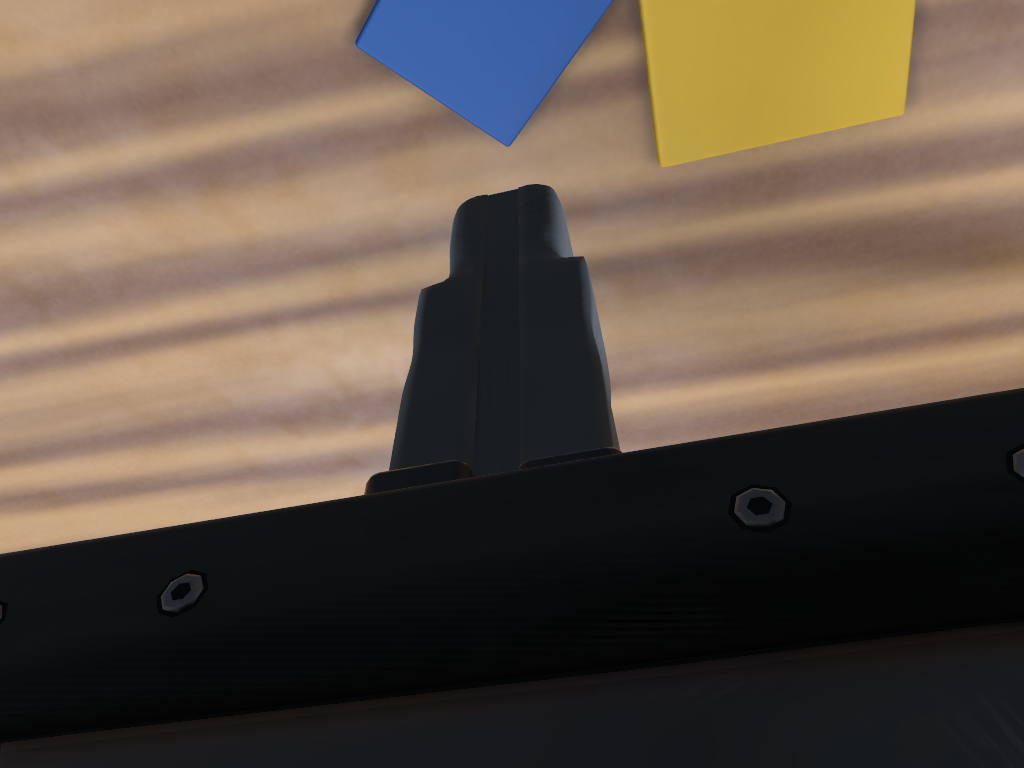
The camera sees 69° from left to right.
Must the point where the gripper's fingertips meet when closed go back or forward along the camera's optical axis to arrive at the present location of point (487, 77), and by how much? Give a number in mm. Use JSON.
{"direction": "forward", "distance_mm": 176}

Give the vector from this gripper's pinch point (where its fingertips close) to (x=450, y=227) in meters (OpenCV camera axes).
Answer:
(-0.032, -0.050, 0.231)

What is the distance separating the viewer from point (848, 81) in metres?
0.326

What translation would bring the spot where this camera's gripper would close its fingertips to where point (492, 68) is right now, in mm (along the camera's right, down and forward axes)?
(-9, -106, 173)

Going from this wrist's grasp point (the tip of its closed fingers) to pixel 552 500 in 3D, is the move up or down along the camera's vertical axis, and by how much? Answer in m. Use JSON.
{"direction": "down", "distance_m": 0.040}

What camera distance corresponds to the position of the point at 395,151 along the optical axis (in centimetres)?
35.5

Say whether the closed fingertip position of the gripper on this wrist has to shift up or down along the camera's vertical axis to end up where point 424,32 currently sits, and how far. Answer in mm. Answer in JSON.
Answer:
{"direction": "up", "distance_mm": 117}

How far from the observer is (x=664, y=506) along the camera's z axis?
0.062 metres

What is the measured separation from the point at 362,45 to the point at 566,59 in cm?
8.7

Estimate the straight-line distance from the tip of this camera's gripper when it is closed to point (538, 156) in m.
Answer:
0.222

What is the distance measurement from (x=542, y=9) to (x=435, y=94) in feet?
0.189

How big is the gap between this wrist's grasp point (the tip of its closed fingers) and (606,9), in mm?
205

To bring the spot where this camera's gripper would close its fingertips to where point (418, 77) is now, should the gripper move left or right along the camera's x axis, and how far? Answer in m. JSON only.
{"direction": "left", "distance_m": 0.041}

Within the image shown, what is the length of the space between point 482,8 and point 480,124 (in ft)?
0.158

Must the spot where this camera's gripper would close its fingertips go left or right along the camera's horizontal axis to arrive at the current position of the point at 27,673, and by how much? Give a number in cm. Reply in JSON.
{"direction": "left", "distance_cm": 4.2}

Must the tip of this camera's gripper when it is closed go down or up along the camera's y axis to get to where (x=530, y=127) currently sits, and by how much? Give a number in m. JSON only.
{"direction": "up", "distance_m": 0.089}

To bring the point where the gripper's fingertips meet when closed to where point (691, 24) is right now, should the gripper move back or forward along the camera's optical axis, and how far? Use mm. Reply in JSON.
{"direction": "forward", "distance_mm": 162}

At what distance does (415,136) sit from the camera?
0.351 m

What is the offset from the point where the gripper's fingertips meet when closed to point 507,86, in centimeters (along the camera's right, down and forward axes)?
(-0.3, -10.0, 17.8)

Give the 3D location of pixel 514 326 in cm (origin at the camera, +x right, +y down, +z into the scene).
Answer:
(0.0, -0.8, 10.9)
